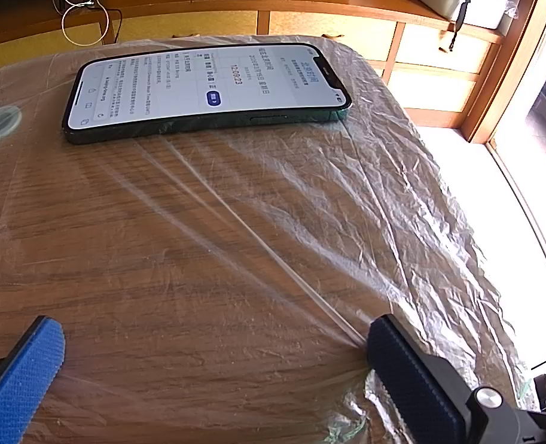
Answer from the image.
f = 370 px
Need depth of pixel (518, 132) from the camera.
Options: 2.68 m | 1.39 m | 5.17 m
1.39 m
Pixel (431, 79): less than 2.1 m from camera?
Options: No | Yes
Yes
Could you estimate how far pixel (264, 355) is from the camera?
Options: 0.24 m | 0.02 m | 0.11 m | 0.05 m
0.11 m
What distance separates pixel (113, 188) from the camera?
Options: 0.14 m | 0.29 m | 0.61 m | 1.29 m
0.14 m
